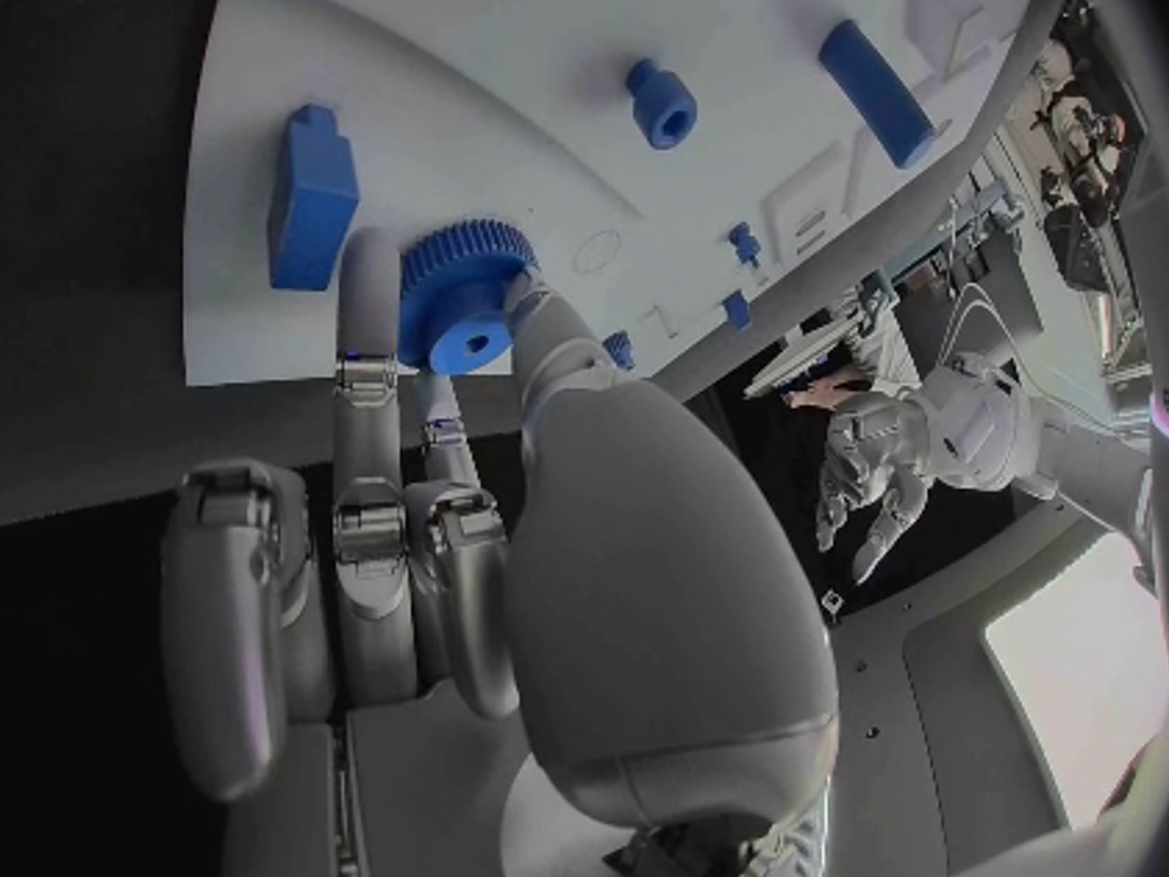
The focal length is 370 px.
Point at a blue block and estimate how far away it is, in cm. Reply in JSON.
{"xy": [309, 192], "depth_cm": 5.1}
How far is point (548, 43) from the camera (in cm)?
6.1
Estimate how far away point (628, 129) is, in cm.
8.9
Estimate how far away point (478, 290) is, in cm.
11.6
